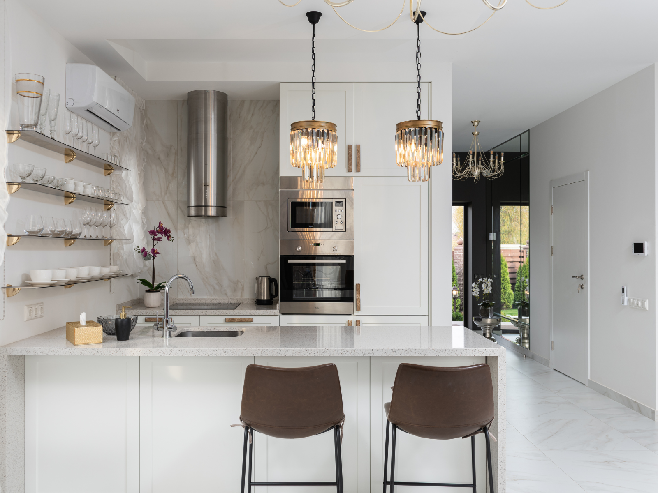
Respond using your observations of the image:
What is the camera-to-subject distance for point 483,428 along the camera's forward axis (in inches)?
77.1

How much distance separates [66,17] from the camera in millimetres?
2876

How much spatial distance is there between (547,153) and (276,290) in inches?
135

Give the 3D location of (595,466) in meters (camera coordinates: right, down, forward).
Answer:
(1.66, 1.37, 2.87)

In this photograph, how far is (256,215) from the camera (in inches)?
171

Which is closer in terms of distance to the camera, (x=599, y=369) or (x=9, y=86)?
(x=9, y=86)

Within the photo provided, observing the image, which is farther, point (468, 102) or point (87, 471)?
point (468, 102)

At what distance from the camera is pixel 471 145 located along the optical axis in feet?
20.9

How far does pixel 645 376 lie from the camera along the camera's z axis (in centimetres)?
366

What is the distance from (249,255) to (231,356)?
199cm

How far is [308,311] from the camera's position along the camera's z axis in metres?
3.76

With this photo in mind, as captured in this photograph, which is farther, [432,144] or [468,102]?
[468,102]

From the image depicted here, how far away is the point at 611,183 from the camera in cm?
407

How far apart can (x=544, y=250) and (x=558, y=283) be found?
480mm

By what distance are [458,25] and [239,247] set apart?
101 inches

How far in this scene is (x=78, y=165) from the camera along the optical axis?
3.21m

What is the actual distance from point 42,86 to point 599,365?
189 inches

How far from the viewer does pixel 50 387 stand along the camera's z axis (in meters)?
2.45

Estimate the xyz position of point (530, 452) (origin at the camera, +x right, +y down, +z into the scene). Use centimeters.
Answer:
(134, 137, 307)

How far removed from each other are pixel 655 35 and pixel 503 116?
2.06m

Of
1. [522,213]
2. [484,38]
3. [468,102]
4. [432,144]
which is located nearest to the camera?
[432,144]

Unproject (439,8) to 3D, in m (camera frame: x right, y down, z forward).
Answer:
(0.64, -1.37, 2.69)

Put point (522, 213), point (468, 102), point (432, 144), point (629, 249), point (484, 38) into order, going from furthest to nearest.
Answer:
1. point (522, 213)
2. point (468, 102)
3. point (629, 249)
4. point (484, 38)
5. point (432, 144)
